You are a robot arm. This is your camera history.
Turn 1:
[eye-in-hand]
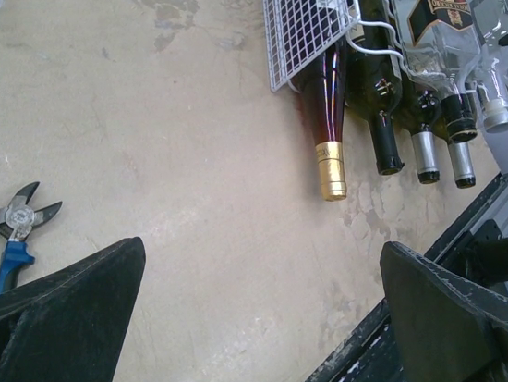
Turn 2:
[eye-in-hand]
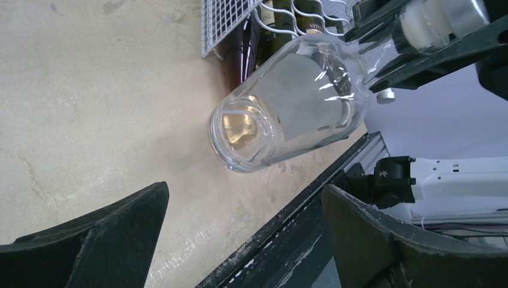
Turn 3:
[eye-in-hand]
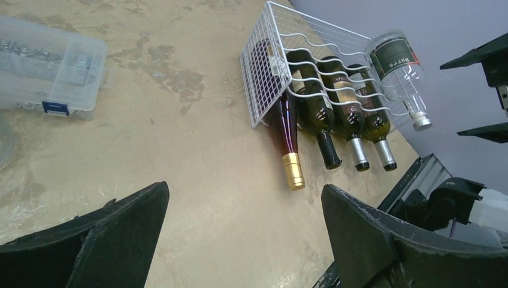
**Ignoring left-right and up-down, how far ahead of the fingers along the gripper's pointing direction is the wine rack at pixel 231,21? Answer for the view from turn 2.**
about 28.3 centimeters

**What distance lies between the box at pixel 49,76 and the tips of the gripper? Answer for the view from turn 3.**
about 36.8 centimeters

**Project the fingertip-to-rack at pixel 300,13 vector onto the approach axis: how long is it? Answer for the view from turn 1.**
about 36.7 centimeters

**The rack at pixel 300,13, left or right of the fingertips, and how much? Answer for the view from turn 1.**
2.9 centimeters right

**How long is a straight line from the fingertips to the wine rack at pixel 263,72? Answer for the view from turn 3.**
about 38.2 centimeters

